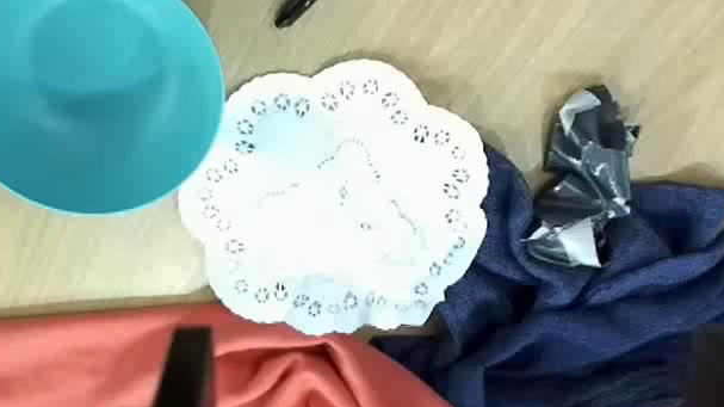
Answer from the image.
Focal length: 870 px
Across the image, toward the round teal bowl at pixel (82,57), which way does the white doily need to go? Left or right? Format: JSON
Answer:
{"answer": "left"}
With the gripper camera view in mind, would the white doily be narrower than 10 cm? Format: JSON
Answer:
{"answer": false}
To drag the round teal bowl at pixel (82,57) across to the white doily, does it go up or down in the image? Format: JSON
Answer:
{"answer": "down"}
